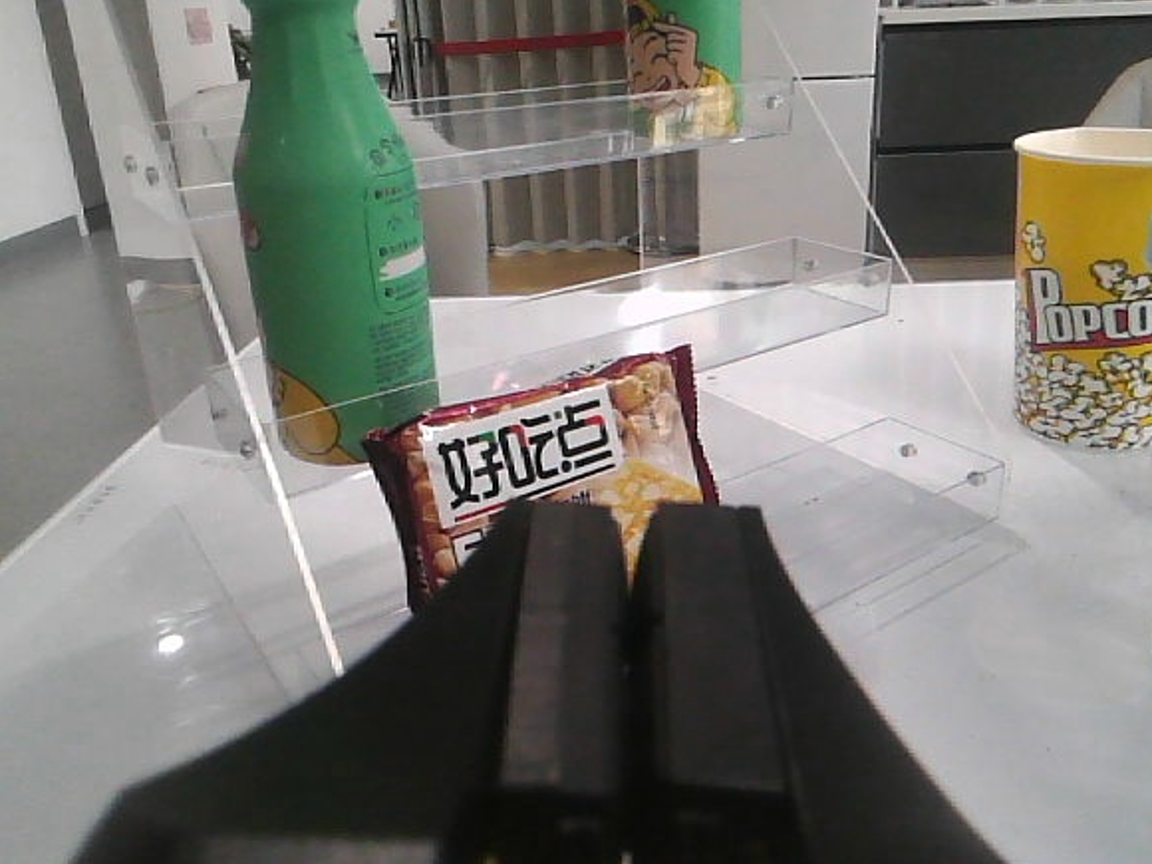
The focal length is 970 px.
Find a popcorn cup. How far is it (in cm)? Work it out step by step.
Position in the image: (1103, 324)
Endpoints: (1115, 450), (1131, 130)
Span in pixels = sqrt((1131 - 1115)^2 + (450 - 130)^2) = 320 px
Real span: about 19.6 cm
Depth = focal length * real span / span in pixels = 970 * 19.6 / 320 = 59.4 cm
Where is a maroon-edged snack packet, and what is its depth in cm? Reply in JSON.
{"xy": [604, 435], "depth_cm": 38.5}
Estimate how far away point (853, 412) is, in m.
0.658
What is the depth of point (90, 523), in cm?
55.5
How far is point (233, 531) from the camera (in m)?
0.541
